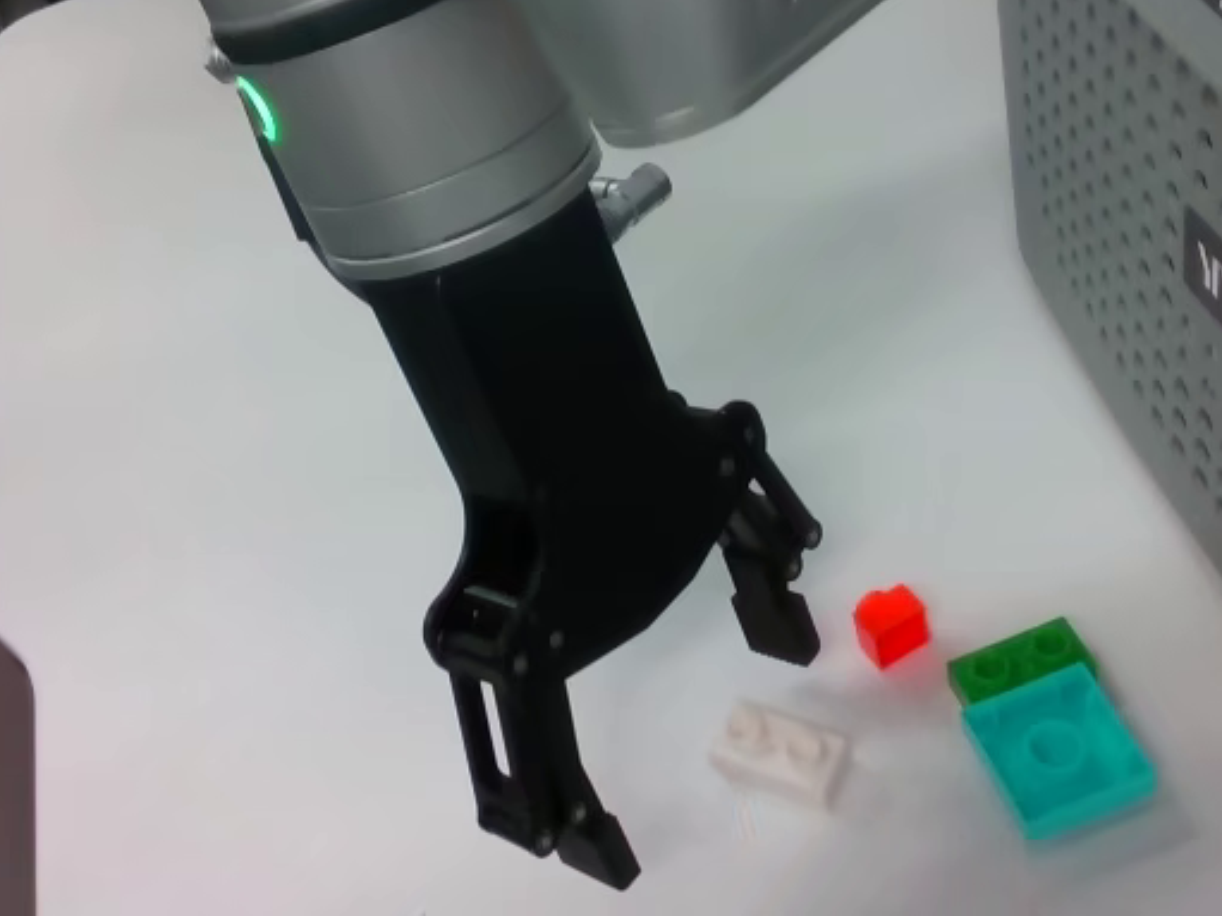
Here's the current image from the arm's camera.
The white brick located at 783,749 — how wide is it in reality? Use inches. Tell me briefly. I'd put it at 0.8 inches.
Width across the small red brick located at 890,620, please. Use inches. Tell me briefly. 0.7 inches wide.
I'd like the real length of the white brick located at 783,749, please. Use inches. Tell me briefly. Around 1.3 inches, longest side.
